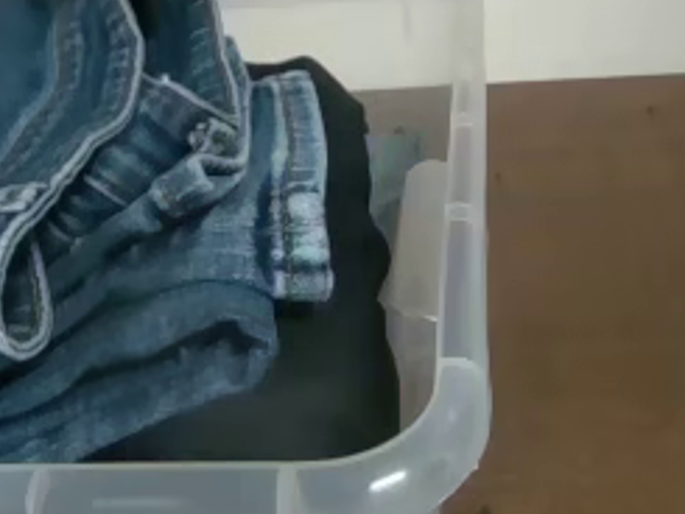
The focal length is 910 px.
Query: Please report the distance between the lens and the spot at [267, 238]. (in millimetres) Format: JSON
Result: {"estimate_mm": 238}
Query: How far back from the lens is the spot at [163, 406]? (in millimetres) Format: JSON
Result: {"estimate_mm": 219}
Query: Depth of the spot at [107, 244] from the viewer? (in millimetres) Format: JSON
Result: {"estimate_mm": 234}
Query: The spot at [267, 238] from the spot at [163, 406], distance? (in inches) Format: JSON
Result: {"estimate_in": 1.9}
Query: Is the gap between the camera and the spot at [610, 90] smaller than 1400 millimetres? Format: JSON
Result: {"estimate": true}
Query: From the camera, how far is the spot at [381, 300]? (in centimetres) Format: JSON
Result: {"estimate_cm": 24.9}
